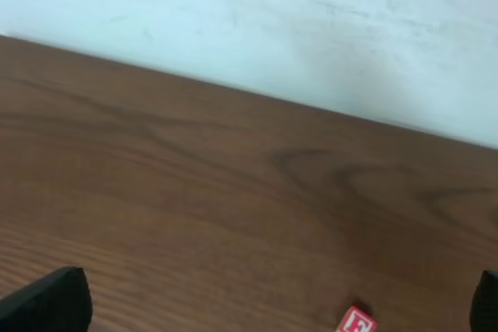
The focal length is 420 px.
camera-to-red-faced cube distance: 16 inches
side offset from the gripper to the red-faced cube: 3 inches right
